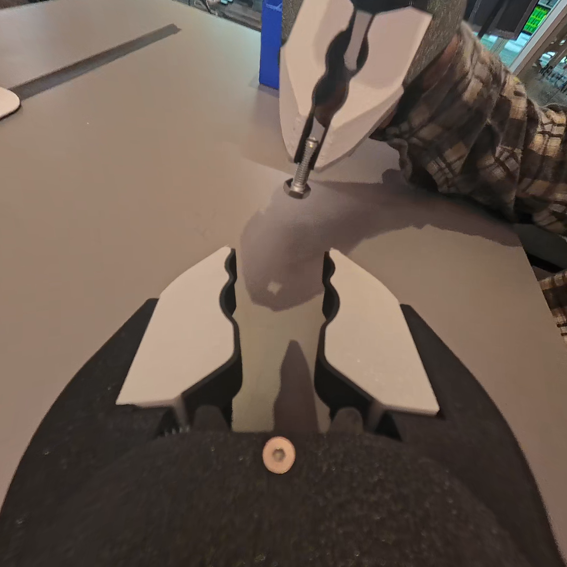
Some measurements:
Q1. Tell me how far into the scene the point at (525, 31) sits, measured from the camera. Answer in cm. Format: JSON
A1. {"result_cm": 377.6}

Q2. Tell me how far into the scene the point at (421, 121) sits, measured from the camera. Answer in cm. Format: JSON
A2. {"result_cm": 23.7}

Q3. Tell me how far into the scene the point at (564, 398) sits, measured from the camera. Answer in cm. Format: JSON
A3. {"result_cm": 21.6}

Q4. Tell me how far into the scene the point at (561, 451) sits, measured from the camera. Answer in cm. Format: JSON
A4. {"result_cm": 19.3}

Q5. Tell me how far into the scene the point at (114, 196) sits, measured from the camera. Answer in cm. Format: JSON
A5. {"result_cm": 22.6}

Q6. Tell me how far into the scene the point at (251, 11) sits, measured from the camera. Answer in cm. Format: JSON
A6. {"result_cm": 307.3}

